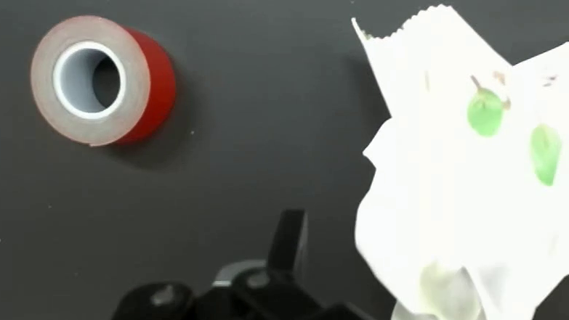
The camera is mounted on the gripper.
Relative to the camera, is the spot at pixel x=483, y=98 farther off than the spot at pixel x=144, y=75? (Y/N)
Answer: N
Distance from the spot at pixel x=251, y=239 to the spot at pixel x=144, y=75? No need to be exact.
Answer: around 3in
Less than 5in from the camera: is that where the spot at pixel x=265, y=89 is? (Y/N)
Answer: N
